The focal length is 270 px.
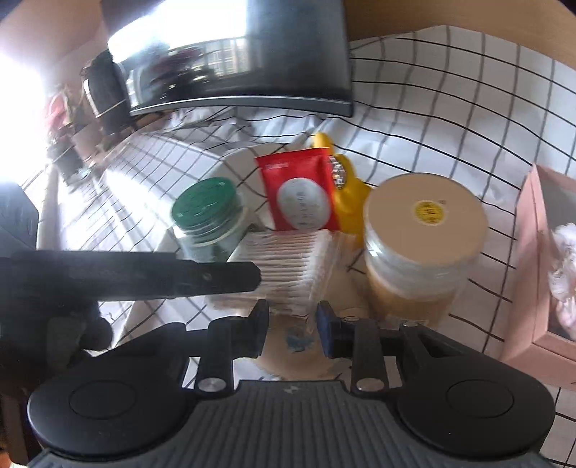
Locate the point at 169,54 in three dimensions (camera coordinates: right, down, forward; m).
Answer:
(-0.236, -0.368, 0.371)

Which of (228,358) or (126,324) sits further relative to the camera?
(126,324)

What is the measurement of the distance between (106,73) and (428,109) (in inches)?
34.14

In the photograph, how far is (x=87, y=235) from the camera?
1.319 ft

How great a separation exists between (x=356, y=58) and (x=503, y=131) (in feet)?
0.72

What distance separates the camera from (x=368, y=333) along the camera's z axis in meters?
0.08

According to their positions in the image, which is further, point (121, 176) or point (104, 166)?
point (104, 166)

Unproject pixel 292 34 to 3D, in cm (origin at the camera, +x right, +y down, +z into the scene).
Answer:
(-0.1, -23.4, 22.7)

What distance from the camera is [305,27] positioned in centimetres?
21.2

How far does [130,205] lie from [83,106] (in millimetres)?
699

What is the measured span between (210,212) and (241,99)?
22.9 cm

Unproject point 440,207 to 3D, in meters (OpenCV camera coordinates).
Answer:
(0.084, -0.023, 0.136)

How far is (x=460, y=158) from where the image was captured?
0.856 ft

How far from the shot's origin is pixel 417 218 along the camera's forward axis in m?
0.14

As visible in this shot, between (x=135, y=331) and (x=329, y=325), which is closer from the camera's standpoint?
(x=329, y=325)

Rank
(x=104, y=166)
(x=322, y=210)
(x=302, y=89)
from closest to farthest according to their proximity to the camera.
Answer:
(x=322, y=210)
(x=302, y=89)
(x=104, y=166)

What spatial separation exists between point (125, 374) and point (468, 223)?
0.533ft

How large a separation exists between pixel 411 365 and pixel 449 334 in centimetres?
15.7

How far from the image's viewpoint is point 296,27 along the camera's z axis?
0.712 ft

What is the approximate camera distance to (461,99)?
9.53 inches

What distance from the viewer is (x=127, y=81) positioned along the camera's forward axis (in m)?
0.54

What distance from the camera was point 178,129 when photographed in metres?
0.48

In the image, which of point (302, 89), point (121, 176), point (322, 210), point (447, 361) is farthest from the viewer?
point (121, 176)
